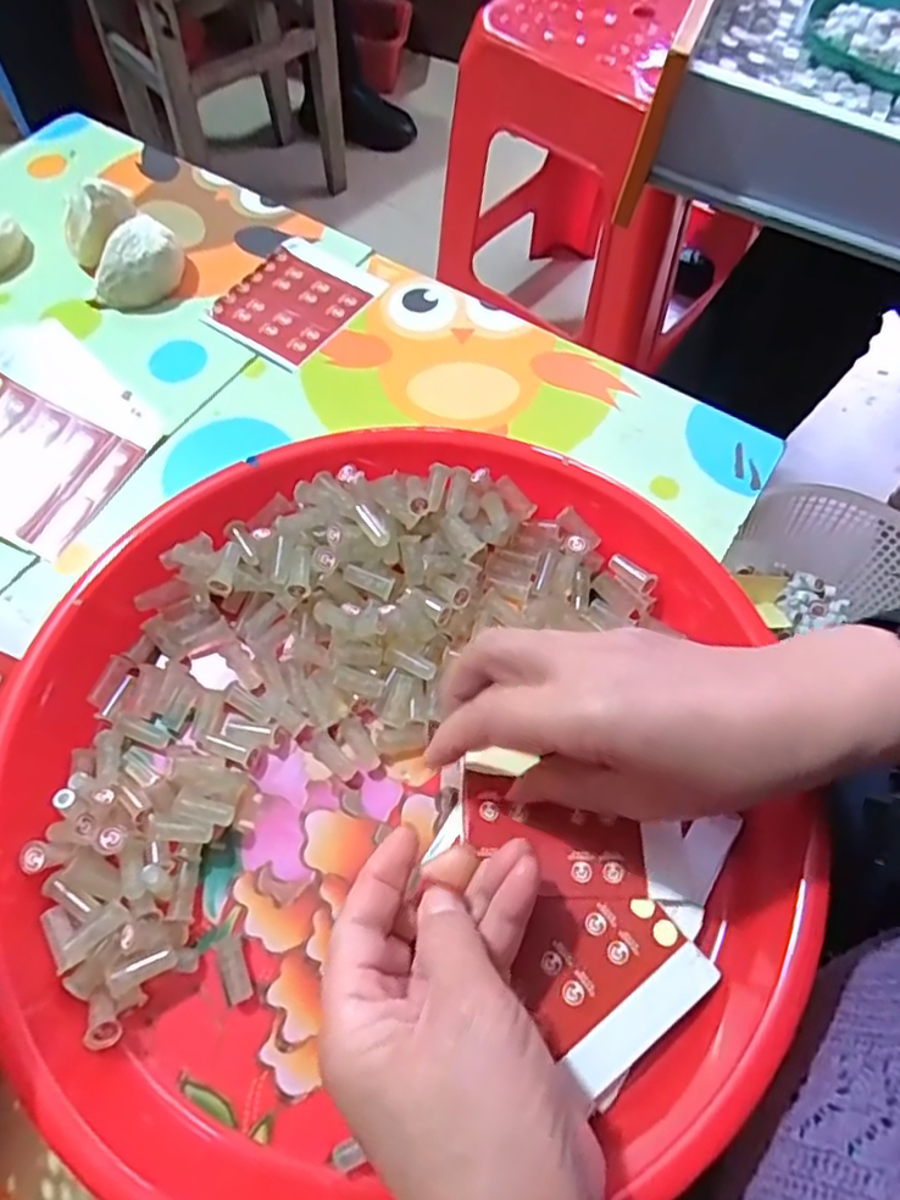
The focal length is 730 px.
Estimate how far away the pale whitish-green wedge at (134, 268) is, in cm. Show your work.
Edges: (139, 213), (139, 310)
True span: about 6.2 cm
Span in the image = 310 - 213 = 97 px
Depth = focal length * true span / span in the image = 730 * 6.2 / 97 = 46.7 cm
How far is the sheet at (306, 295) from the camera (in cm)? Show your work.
Edges: (206, 321), (386, 283)
True span: about 12.0 cm
Span in the image = sqrt((386 - 206)^2 + (321 - 283)^2) = 184 px
Depth = focal length * true span / span in the image = 730 * 12.0 / 184 = 47.6 cm
